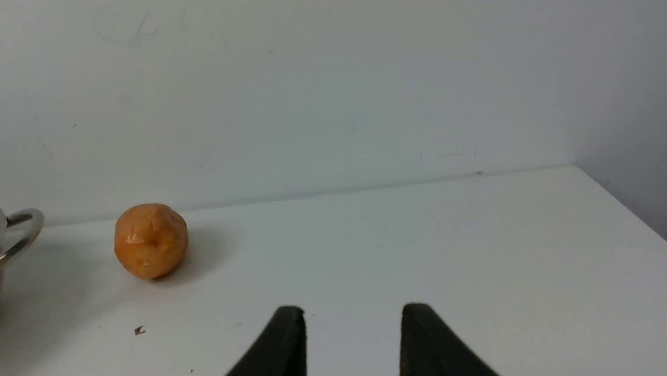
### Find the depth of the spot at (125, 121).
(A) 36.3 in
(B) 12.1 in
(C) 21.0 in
C

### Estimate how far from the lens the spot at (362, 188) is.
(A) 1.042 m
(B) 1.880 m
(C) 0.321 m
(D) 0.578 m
D

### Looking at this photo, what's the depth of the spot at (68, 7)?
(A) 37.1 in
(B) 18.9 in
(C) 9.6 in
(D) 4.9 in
B

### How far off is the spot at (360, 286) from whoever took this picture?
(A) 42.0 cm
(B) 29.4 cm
A

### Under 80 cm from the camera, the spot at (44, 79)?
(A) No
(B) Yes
B

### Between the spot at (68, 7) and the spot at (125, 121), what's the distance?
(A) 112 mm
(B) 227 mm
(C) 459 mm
A

